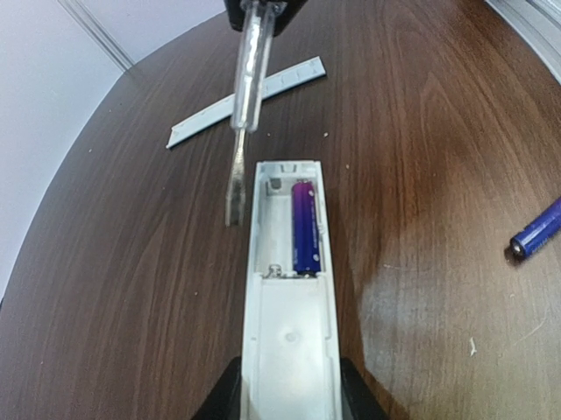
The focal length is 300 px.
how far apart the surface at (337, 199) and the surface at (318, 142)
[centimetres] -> 4.5
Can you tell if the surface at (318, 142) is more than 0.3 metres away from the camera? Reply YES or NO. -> NO
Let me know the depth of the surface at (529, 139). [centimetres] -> 10.9
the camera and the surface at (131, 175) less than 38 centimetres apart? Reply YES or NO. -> YES
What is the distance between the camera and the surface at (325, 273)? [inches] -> 3.8
